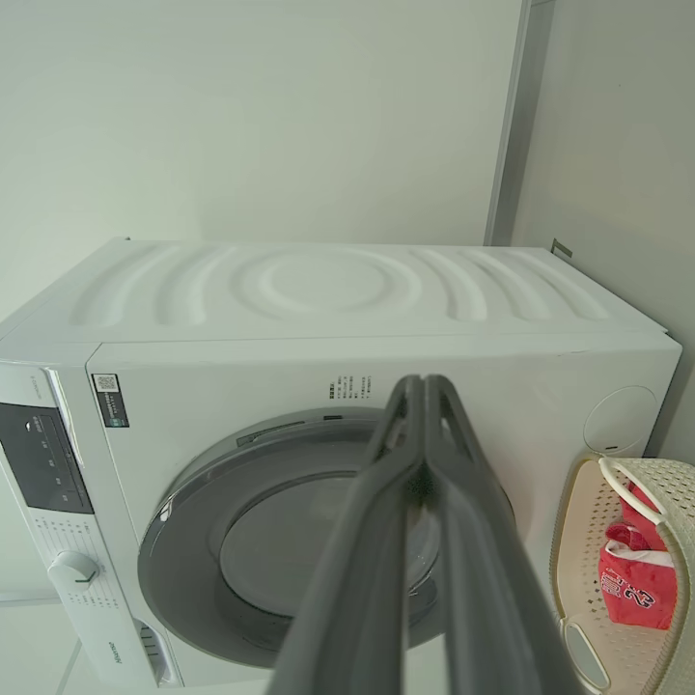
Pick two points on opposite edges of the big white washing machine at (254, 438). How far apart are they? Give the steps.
True size ≈ 73.5 cm
Edge pixels: (23, 514), (639, 313)
Size in pixels = sqrt((639 - 23)^2 + (514 - 313)^2) = 648 px
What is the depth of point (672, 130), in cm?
57.4
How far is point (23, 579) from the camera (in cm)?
115.6
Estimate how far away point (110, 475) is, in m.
0.486
